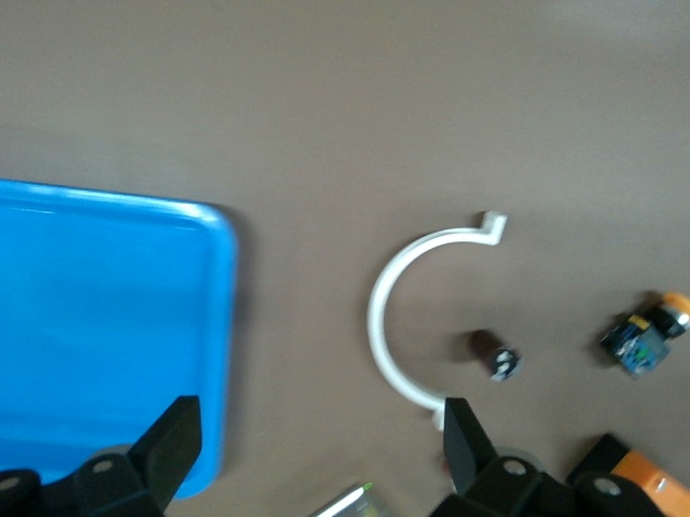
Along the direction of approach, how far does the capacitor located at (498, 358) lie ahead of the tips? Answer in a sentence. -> Along where the gripper points, the separation between its tips and the capacitor located at (498, 358) is 16.9 centimetres.
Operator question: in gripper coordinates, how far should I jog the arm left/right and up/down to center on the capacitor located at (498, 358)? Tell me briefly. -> Move 13.1 centimetres right and 2.9 centimetres down.
